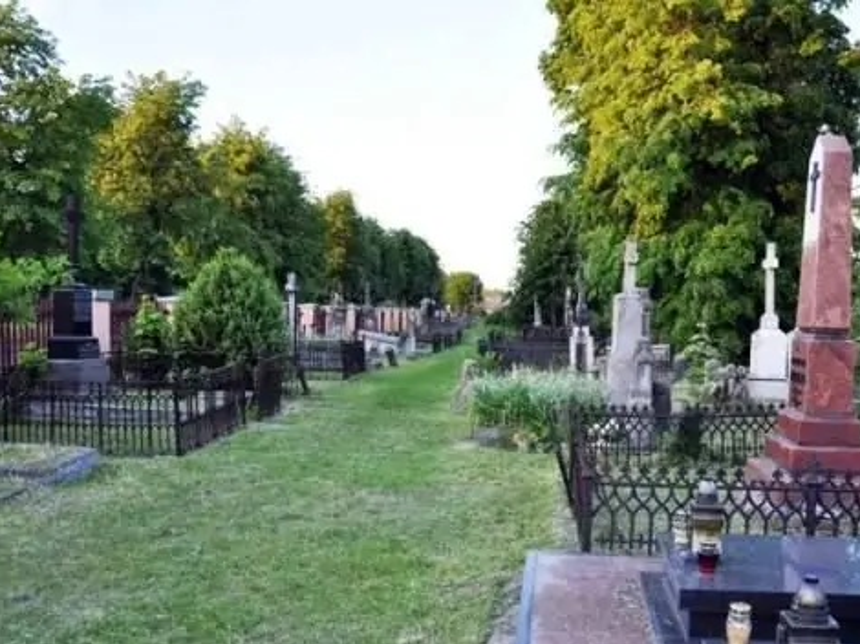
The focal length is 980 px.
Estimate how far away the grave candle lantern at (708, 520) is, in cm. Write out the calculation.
Edges: (708, 480), (708, 559)
Real size ≈ 39.4 cm
Size in the image = 559 - 480 = 79 px
Distance = focal length × real size / size in the image = 980 × 39.4 / 79 = 488.8 cm
